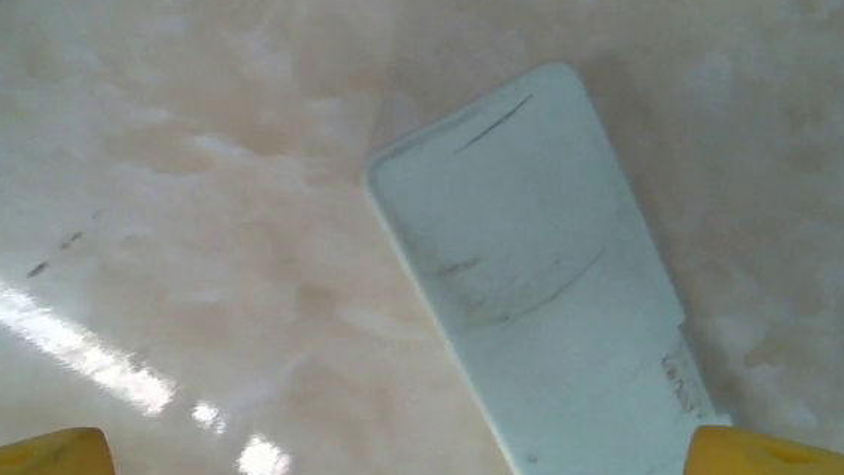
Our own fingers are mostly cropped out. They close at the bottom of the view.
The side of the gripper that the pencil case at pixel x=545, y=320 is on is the right.
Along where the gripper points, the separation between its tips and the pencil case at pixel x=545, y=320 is 6.5 cm.
